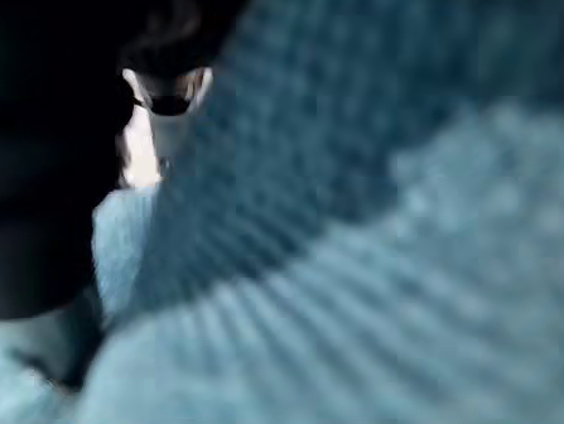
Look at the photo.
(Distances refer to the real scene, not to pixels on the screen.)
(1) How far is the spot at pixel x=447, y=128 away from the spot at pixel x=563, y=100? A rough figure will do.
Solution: Around 1 centimeter
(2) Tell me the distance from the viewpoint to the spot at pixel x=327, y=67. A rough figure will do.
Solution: Around 6 centimeters
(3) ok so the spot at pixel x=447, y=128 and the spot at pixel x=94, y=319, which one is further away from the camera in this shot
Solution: The spot at pixel x=94, y=319
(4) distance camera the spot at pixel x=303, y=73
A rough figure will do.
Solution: Around 6 centimeters
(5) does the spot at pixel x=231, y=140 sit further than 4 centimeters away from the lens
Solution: Yes
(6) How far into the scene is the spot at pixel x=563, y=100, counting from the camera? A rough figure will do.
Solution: Around 5 centimeters
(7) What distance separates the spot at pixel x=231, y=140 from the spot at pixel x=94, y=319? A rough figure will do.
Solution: Around 5 centimeters
